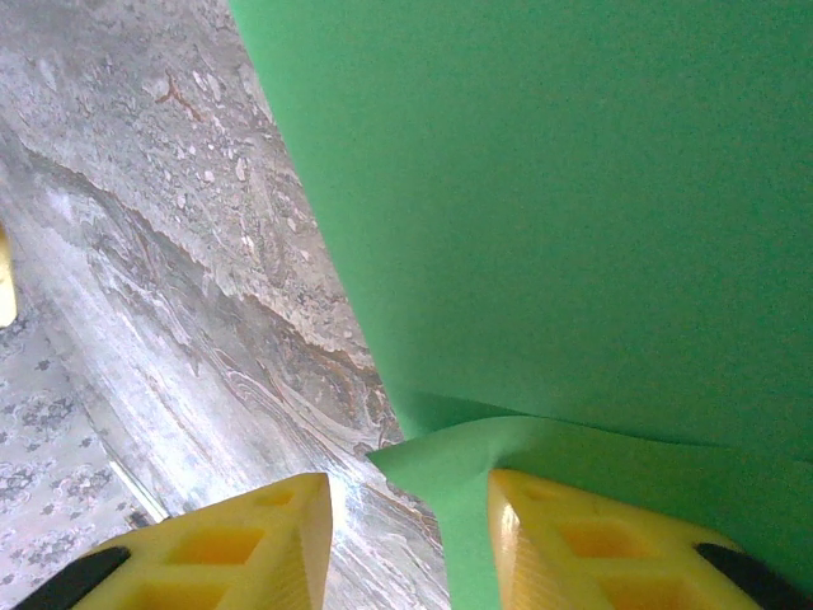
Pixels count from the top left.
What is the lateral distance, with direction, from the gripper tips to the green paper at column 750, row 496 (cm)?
right 4.0cm
